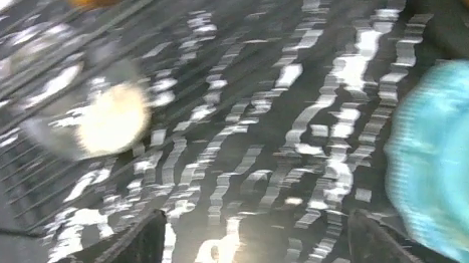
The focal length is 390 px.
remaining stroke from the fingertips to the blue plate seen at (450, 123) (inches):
6
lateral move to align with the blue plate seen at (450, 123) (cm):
right: 16
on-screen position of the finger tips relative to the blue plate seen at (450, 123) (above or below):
below
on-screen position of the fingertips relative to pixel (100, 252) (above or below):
above
